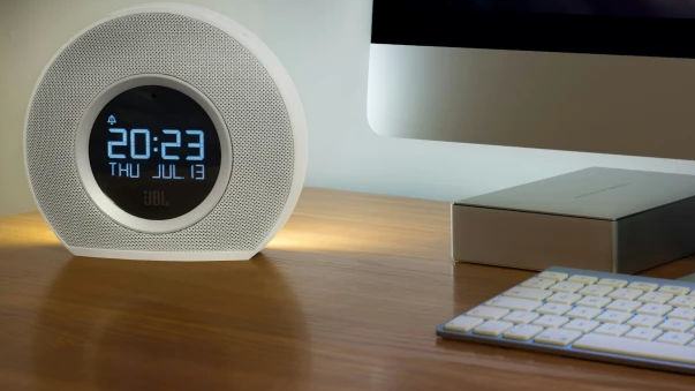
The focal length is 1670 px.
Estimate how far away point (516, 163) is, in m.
1.334
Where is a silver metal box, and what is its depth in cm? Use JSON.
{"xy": [599, 220], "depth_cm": 102.7}
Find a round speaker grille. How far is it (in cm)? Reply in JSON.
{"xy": [196, 70], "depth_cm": 108.3}
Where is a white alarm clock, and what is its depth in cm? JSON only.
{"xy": [166, 137], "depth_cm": 109.4}
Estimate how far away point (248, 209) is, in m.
1.077
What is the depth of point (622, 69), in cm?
101.6
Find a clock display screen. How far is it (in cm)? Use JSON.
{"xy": [155, 152], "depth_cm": 109.3}
